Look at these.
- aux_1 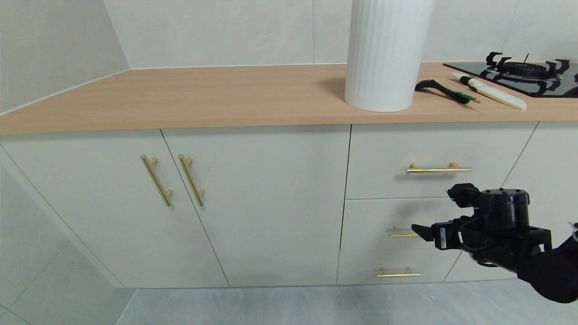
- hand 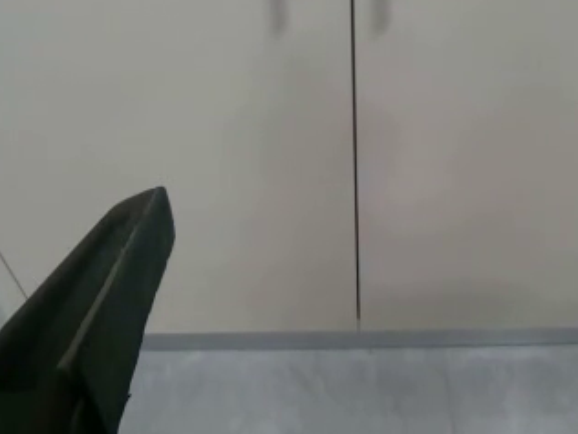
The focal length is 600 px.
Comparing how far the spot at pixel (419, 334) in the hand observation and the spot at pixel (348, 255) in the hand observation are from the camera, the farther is the spot at pixel (419, 334) in the hand observation.
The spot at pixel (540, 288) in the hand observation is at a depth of 67.0 cm.
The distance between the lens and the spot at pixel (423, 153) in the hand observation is 55.0 cm.
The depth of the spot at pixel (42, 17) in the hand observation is 49.2 cm.
